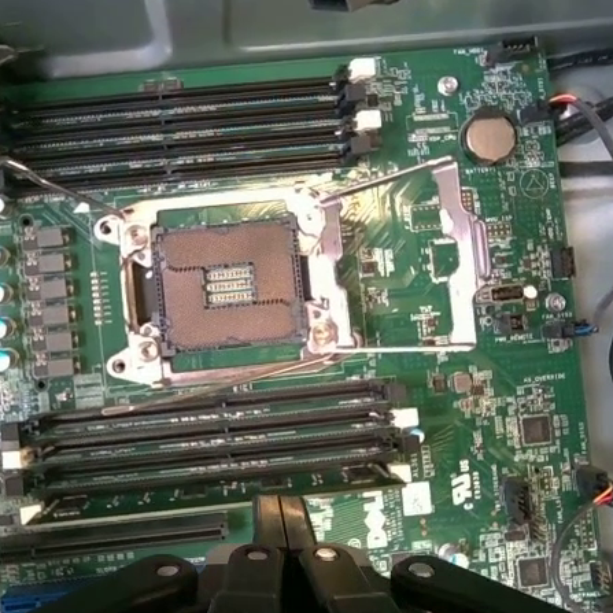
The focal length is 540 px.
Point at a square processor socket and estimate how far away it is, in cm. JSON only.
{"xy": [228, 277], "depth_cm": 22.0}
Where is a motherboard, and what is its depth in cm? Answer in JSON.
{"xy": [273, 321], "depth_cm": 21.9}
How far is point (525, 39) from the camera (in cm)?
22.3
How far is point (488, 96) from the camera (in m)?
0.226
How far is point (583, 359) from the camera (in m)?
0.234
